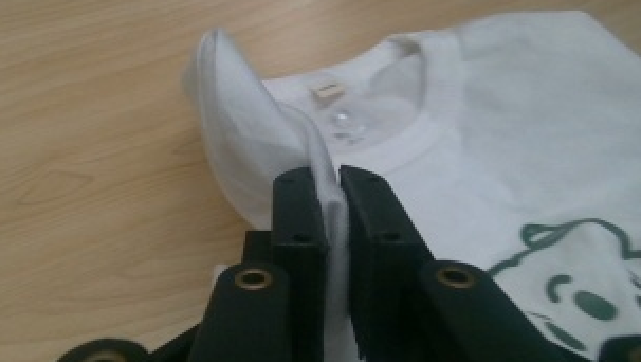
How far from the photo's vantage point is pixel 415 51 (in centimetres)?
24.4

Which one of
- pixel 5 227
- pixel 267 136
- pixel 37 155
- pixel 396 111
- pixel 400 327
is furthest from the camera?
pixel 396 111

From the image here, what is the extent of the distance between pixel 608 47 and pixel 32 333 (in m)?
0.259

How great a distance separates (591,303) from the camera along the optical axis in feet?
0.632

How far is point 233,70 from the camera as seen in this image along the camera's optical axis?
123 millimetres

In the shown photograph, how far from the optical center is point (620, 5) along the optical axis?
1.077 feet

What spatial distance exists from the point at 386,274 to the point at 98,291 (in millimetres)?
132

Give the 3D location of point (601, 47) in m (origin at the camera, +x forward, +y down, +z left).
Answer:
(0.210, -0.058, -0.122)

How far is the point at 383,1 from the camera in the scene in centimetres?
29.9

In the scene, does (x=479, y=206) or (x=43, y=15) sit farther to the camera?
(x=43, y=15)

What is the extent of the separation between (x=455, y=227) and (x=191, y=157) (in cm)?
12.2

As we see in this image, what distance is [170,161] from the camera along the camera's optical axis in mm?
205

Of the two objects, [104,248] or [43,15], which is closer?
[104,248]

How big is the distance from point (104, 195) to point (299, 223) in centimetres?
13.8

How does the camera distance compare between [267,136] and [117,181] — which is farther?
[117,181]

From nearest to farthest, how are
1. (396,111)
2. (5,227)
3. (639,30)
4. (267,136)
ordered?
1. (267,136)
2. (5,227)
3. (396,111)
4. (639,30)

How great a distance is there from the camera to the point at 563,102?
21.3 cm

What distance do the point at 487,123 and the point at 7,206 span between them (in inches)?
8.55

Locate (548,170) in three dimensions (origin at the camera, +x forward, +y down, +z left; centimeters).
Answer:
(21.4, -0.5, -10.1)

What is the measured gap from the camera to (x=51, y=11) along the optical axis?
0.255m

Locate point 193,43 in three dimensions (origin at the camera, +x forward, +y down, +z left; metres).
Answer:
(0.254, -0.078, 0.072)

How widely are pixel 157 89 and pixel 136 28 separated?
0.053m

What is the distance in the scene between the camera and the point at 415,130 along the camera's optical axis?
0.235 meters
